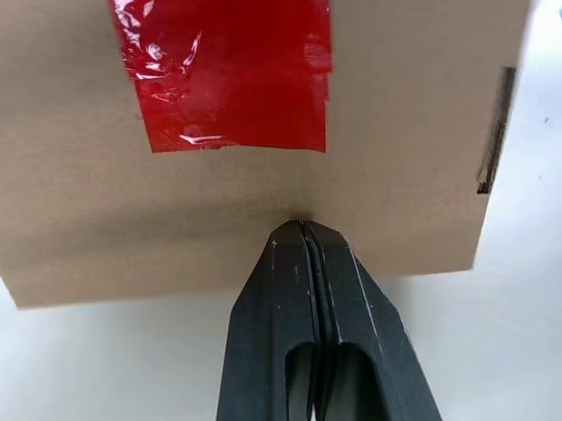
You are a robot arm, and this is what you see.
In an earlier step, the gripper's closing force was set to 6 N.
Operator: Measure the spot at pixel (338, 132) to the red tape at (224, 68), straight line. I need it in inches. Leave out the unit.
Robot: 1.1
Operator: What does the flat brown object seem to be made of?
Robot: It seems to be made of cardboard.
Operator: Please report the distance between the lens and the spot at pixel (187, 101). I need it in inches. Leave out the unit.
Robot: 2.9
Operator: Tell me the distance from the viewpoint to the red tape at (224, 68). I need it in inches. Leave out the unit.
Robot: 2.8
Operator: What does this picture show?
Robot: A dark gripper with its jaws closed is in front of a brown cardboard piece with shiny red tape on it, over a white surface.
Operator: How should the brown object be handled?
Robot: Grip it gently by an edge so it doesn't get bent or crushed.
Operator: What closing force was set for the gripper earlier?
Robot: 6 N
